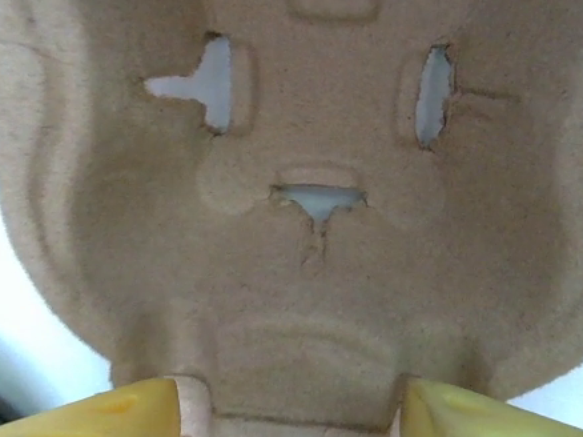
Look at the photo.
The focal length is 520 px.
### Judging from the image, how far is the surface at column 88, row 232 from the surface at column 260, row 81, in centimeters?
4.8 cm

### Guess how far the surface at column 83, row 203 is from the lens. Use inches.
3.4 in

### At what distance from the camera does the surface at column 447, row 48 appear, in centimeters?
10.5 cm

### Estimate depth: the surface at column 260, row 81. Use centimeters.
11.1 cm

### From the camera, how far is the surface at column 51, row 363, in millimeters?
149 mm

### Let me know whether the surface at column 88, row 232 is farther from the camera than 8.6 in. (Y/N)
N

